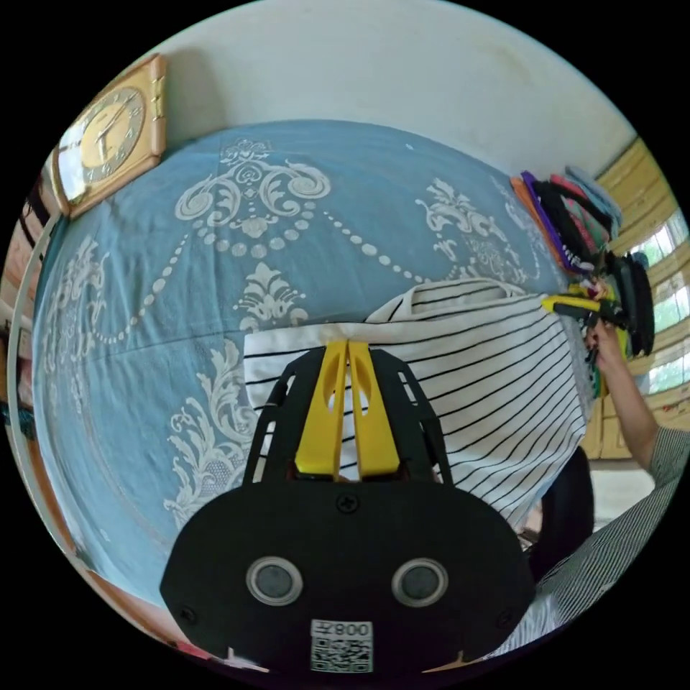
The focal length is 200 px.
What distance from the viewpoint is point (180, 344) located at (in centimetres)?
23.1

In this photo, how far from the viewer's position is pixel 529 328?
1.242ft

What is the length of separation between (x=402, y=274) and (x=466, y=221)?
0.331 meters

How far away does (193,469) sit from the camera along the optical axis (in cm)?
19.8

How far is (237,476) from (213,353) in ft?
0.552

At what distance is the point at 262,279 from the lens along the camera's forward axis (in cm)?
27.8

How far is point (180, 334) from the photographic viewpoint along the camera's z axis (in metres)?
0.233

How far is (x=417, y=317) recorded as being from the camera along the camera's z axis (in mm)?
296

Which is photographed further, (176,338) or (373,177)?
(373,177)

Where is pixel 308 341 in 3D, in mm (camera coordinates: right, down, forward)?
(-49, -12, 249)

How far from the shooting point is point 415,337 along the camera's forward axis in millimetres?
284

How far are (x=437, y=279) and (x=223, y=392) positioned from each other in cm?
40.1

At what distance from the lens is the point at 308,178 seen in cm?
34.0

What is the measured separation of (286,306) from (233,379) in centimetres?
12.4

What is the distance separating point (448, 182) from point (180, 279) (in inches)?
30.08

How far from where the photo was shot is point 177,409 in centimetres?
21.2

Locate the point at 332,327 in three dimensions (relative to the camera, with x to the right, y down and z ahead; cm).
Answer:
(-2.0, -3.1, 25.9)

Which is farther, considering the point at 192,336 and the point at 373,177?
the point at 373,177

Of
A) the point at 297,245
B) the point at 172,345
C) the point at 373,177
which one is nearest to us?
the point at 172,345

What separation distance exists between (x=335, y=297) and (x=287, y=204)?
221 mm

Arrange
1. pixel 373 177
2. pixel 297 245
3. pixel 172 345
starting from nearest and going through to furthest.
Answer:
pixel 172 345
pixel 297 245
pixel 373 177

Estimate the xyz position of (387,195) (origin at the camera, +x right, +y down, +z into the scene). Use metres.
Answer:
(0.091, -0.357, 0.377)

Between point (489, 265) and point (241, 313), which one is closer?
point (241, 313)
